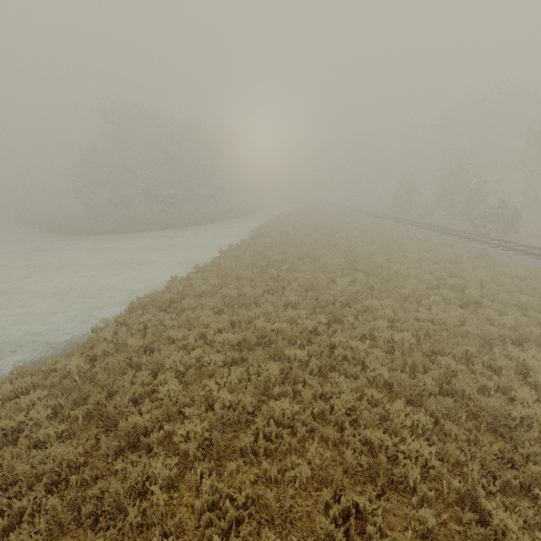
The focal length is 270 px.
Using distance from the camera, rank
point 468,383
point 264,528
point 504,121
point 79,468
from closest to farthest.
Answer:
point 264,528
point 79,468
point 468,383
point 504,121

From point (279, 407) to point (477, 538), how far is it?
3.51 metres

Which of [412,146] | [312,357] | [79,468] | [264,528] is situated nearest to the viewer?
[264,528]

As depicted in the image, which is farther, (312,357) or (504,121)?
(504,121)

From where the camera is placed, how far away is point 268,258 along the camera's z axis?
54.7ft

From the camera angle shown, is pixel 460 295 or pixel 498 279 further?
pixel 498 279

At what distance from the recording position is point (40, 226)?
114 feet

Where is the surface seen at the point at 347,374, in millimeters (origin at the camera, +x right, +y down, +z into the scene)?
(2064, 2793, 7297)

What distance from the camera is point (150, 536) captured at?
4113mm

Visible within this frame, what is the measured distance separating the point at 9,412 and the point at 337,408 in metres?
6.77

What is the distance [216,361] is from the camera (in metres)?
7.52

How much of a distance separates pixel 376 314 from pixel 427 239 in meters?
14.7

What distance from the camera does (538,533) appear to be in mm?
3754

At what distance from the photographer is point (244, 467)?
499 centimetres

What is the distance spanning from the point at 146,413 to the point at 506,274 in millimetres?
18014

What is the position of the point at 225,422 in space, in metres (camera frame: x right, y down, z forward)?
(-0.96, 3.21, 5.72)

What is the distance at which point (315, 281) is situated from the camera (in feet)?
41.6

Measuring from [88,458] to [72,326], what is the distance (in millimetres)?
7024

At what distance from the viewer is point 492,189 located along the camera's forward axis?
26016 millimetres

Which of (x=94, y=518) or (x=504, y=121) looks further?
(x=504, y=121)
